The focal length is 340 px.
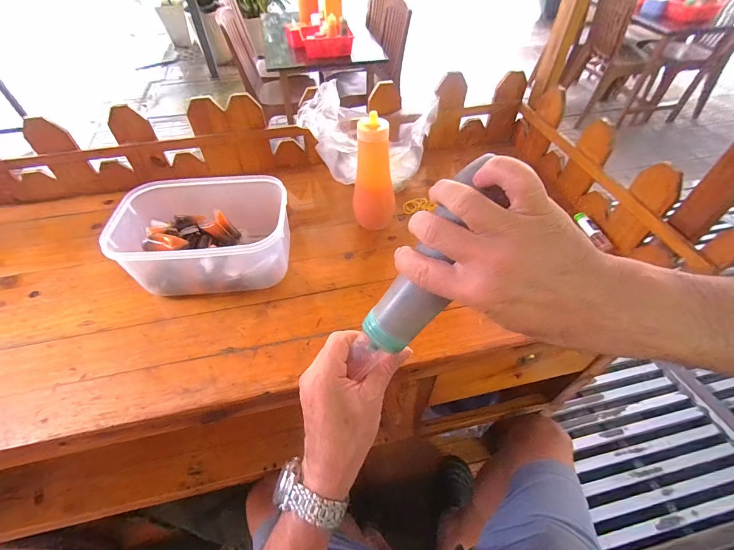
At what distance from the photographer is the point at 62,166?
61.0 cm

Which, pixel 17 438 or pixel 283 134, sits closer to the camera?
pixel 17 438

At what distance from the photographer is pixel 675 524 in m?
0.900

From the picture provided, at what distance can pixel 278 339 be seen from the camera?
0.451 m

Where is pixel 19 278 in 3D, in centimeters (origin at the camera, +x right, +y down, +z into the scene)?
(-51.7, 0.5, 51.2)

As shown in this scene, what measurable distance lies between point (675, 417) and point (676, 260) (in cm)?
94.3

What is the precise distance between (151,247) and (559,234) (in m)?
0.489

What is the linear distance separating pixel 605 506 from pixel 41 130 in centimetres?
163.1

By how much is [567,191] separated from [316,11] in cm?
191.2

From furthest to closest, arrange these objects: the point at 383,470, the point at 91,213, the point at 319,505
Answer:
the point at 383,470, the point at 91,213, the point at 319,505

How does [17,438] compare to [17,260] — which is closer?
[17,438]

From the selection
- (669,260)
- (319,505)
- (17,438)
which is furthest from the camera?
(669,260)

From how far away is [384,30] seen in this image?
1987 mm

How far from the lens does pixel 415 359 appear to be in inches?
17.07

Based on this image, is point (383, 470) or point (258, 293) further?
point (383, 470)

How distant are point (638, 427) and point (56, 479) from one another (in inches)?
58.69

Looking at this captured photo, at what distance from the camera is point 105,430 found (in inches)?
14.95

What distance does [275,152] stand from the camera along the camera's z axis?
26.54 inches

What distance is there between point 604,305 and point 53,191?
85.8 cm

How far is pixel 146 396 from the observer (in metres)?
0.403

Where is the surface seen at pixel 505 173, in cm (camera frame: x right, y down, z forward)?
(8.2, -6.0, 20.4)

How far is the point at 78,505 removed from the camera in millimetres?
613

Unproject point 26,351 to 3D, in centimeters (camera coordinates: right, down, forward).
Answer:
(-43.4, 9.7, 43.9)
